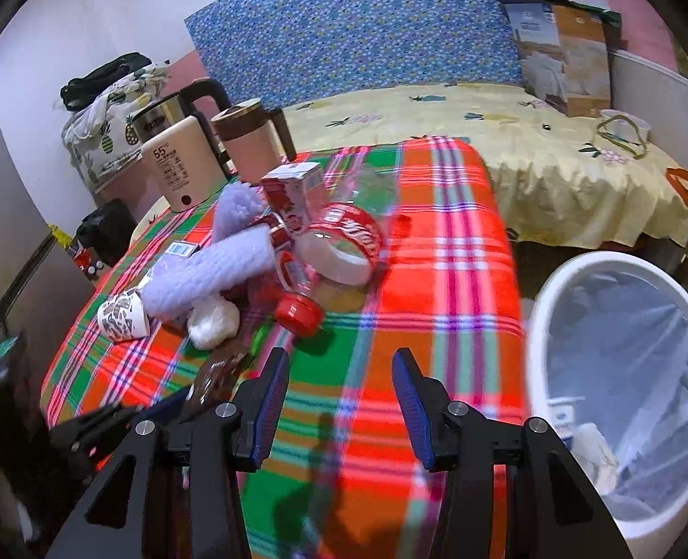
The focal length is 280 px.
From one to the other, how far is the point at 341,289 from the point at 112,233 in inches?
46.32

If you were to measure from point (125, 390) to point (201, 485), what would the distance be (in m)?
0.237

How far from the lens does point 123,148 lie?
78.7cm

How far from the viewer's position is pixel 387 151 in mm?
397

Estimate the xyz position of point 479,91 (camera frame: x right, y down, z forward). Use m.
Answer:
(0.624, -0.860, 0.961)

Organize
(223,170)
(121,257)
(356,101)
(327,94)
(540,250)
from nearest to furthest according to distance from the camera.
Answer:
1. (223,170)
2. (540,250)
3. (121,257)
4. (356,101)
5. (327,94)

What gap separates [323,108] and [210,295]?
119.3 centimetres

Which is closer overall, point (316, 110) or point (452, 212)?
point (452, 212)

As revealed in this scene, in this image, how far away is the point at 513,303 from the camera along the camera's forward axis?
17.9cm

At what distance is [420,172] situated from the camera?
33.3 centimetres

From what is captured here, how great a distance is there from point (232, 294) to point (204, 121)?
0.394 metres

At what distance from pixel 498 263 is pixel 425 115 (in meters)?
0.788

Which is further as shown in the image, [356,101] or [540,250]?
[356,101]

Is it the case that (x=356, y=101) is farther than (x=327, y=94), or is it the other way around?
(x=327, y=94)

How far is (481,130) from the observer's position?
1.986 ft

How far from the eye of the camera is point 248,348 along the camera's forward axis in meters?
0.200

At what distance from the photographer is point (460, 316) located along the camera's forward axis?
18.1 centimetres

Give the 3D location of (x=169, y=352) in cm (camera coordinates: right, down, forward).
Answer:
(-16.1, 6.6, 21.8)

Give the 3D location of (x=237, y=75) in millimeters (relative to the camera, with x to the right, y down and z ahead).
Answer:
(-567, -1118, 1158)

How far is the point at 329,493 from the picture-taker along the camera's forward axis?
4.71 inches

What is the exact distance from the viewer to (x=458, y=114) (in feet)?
2.441

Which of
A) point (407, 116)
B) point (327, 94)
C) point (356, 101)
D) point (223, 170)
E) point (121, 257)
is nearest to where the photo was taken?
point (223, 170)

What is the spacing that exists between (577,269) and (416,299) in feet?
0.480
